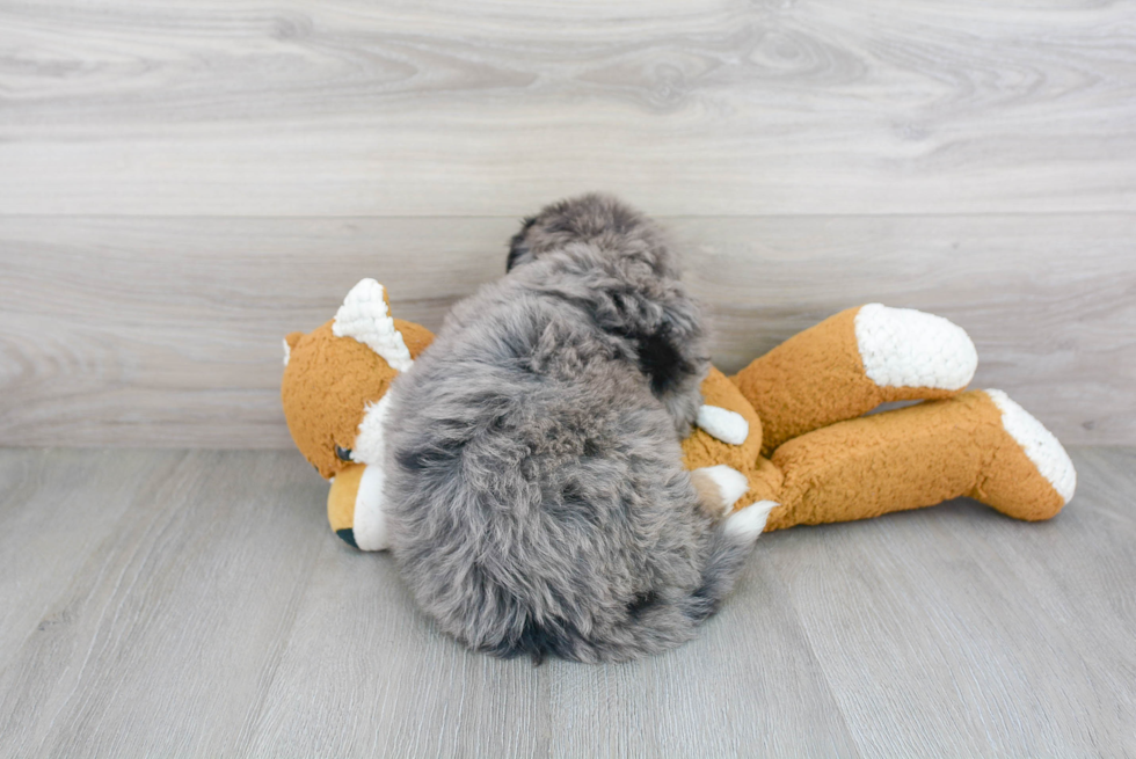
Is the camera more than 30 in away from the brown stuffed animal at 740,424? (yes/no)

No.

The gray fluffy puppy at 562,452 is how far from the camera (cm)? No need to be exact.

43 cm.

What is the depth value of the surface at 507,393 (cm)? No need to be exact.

43 cm.

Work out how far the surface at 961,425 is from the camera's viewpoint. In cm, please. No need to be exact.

53 cm.

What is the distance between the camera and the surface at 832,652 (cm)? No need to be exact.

45 cm.

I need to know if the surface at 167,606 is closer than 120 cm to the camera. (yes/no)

Yes.

